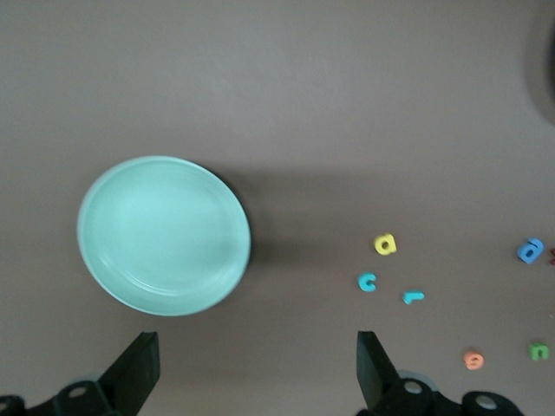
> Please tell me the depth of the green plate at (163,235) as seen from the camera. In metres, please. Answer in JSON.
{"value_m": 0.416}
> Please tell me the depth of the spot at (331,226) as seen from the camera. In metres, please. Answer in JSON.
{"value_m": 0.428}
> Please tell me the depth of the spot at (88,247) as seen from the camera. In metres, please. Answer in JSON.
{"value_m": 0.395}
> Please tell me the depth of the spot at (35,197) as seen from the camera. In metres, please. Answer in JSON.
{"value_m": 0.399}
> Please tell me the depth of the spot at (153,360) as seen from the camera. In metres, please. Answer in JSON.
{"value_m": 0.144}
> Please tell me the depth of the spot at (378,291) as seen from the camera. In metres, please. Answer in JSON.
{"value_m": 0.455}
